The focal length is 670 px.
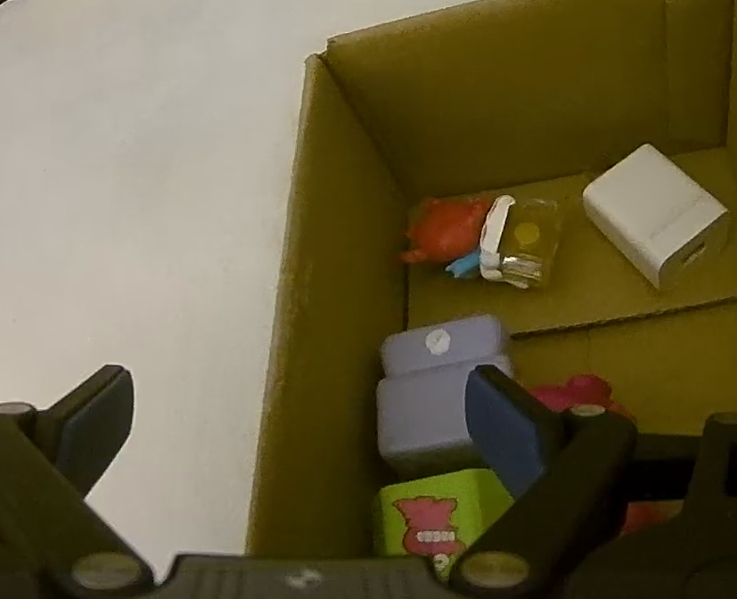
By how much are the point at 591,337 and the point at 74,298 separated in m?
0.27

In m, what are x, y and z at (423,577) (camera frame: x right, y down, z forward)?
(0.006, 0.028, 0.062)

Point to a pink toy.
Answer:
(577, 396)

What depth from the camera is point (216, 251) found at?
0.32 metres

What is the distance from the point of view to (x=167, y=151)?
38.0 centimetres

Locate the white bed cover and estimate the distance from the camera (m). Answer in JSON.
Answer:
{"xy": [24, 176], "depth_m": 0.436}

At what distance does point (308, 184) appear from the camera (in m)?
0.19

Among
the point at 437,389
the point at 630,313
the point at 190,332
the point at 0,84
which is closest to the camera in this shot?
the point at 437,389

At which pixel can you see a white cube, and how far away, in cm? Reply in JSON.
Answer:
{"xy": [657, 214], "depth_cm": 20.9}

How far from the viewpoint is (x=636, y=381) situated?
8.20 inches

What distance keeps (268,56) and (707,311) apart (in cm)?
30.0

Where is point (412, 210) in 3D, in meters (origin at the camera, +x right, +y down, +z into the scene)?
(0.018, -0.036, 0.269)

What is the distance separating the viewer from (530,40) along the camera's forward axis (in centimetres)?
19.8

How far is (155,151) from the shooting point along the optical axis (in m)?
0.38

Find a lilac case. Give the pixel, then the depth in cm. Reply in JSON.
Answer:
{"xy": [429, 399], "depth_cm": 19.3}

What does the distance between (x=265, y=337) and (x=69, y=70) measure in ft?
1.17

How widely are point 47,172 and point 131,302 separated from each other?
169mm

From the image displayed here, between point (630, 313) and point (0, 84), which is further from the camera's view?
point (0, 84)

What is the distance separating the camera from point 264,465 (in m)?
0.15

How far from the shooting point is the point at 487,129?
0.23 m

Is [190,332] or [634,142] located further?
[190,332]

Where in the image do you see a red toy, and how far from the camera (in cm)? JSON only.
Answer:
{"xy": [442, 231], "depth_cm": 23.4}
